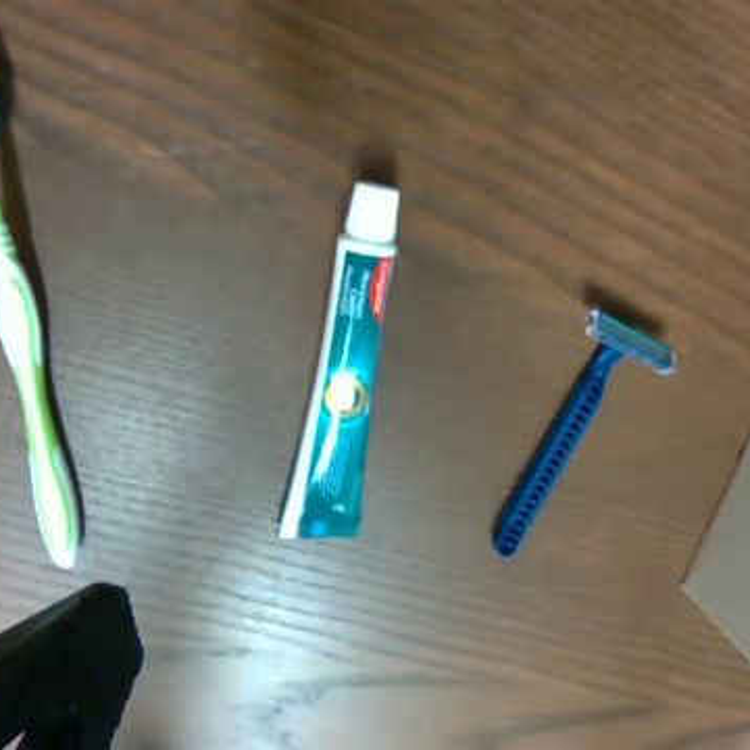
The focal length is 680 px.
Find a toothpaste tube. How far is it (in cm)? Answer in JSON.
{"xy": [321, 509], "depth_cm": 27.3}
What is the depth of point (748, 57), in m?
0.267
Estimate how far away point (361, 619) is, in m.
0.303
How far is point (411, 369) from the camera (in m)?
0.275
